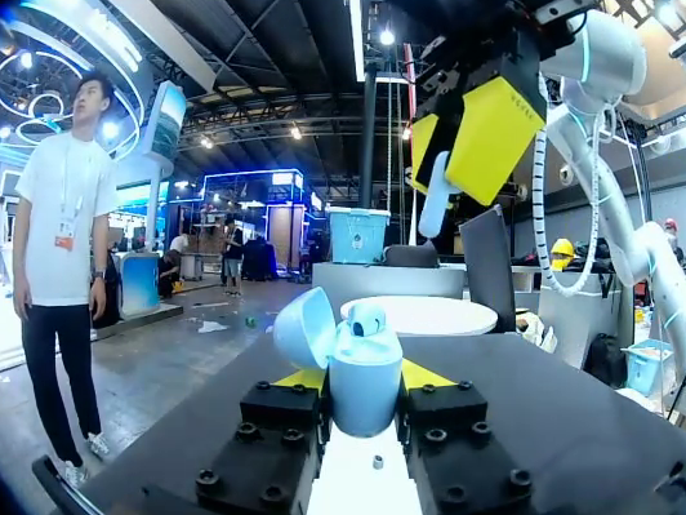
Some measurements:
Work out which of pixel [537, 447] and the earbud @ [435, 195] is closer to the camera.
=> the earbud @ [435, 195]
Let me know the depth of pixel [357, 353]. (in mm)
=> 87 mm
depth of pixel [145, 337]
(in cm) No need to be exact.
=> 200 cm
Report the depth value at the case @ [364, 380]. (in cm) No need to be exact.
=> 8 cm
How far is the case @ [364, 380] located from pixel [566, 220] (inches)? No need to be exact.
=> 212 in
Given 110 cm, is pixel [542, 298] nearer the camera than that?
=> no
